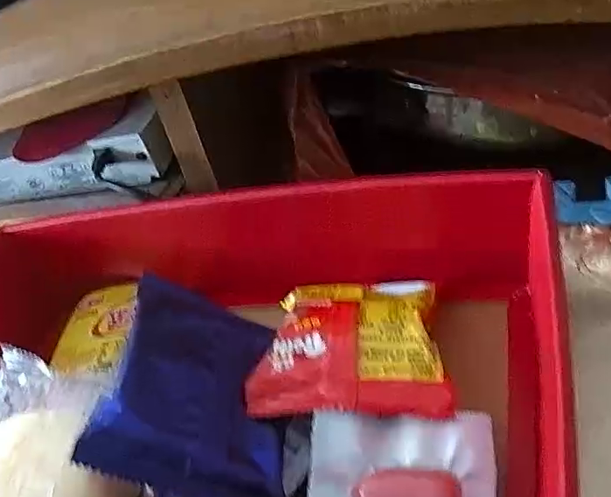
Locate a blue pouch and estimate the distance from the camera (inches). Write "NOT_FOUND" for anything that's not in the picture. (186, 420), 8.7 inches
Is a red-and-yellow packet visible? Yes
